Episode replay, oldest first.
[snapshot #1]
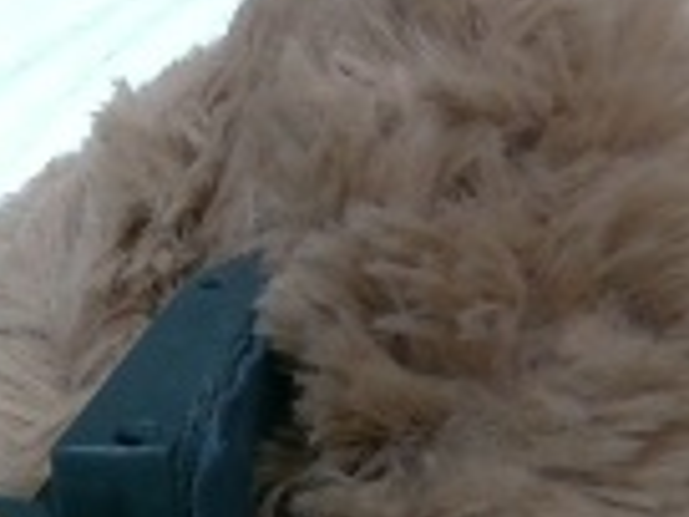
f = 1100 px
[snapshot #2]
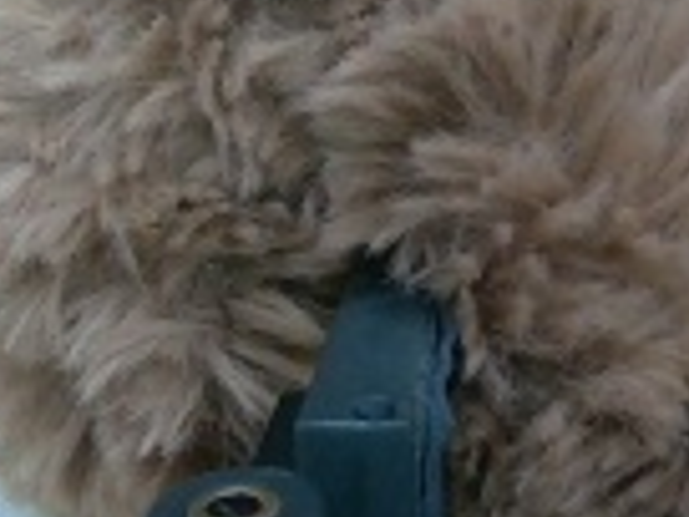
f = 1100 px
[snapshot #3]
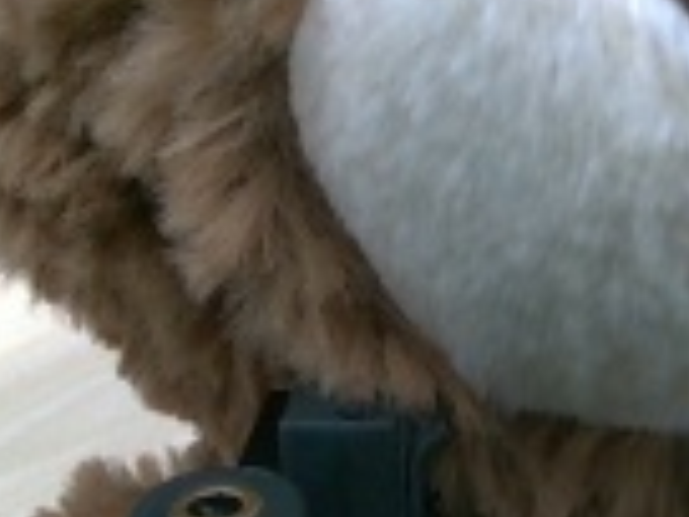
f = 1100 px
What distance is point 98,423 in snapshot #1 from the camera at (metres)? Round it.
0.07
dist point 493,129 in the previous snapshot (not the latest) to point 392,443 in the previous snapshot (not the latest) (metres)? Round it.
0.03
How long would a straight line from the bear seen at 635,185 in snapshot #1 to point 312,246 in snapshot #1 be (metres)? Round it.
0.03
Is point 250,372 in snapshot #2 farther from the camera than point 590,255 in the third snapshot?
Yes.
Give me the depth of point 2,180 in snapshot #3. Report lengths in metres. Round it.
0.09
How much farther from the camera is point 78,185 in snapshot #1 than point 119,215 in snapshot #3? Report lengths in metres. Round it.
0.02
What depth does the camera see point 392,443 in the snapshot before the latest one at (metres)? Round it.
0.08
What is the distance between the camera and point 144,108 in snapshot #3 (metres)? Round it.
0.09
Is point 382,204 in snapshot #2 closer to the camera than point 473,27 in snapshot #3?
No.
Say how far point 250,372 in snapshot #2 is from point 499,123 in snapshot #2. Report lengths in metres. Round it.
0.03
